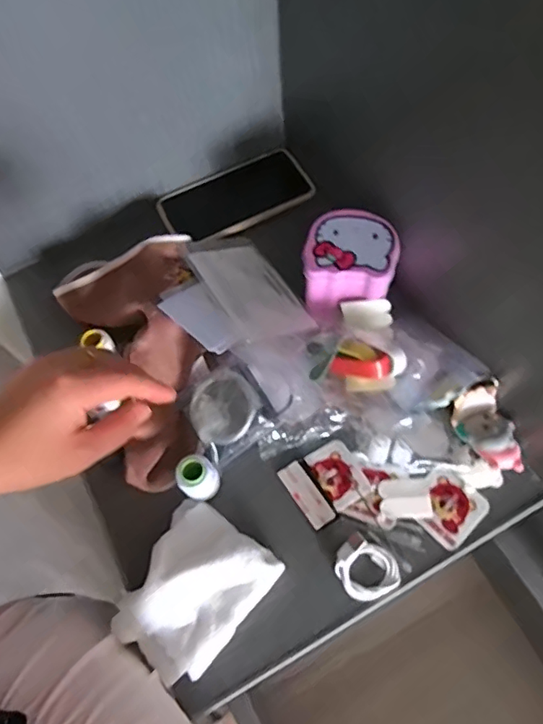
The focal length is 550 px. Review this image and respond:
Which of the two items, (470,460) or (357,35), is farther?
(357,35)

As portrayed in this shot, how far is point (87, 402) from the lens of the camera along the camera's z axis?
31.4 cm

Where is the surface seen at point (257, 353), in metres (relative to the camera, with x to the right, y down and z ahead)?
(-0.013, -0.008, 0.507)

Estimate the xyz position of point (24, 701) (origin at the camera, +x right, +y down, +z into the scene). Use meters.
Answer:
(-0.146, 0.200, 0.322)

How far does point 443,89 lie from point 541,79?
3.67 inches

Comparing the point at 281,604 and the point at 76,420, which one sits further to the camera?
the point at 281,604

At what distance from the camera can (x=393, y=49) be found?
530mm

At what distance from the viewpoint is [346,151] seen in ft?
1.933

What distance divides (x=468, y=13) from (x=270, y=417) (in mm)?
420

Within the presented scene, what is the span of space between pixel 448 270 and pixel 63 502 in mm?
989

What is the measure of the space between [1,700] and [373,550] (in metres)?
0.277

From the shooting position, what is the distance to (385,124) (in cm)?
57.5

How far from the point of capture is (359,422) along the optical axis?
478mm

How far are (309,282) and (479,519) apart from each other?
0.247m

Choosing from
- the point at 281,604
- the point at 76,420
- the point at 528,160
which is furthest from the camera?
the point at 528,160

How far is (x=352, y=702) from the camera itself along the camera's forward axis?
0.521 metres

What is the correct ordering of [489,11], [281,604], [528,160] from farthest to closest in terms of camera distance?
[528,160] → [489,11] → [281,604]

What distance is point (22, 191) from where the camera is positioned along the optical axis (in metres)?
0.520

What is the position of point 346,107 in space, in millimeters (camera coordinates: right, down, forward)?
(77, -262, 562)

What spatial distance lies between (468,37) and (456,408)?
1.178 feet

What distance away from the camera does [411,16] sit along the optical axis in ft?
1.678

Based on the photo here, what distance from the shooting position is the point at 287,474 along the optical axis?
0.481 m

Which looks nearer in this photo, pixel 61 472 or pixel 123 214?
pixel 61 472
